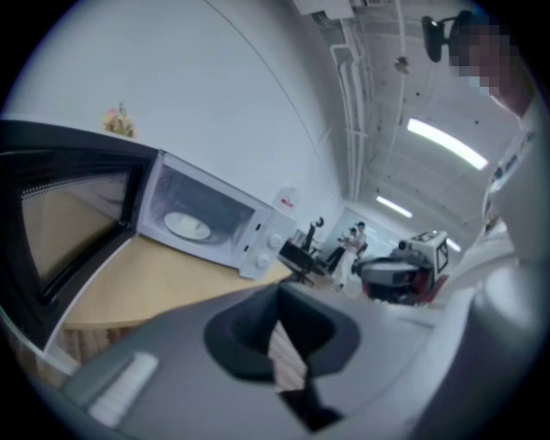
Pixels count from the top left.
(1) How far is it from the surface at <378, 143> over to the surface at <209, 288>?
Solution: 399 centimeters
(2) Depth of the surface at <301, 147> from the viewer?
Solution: 172 centimeters
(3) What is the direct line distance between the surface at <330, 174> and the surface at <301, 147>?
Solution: 144 centimeters
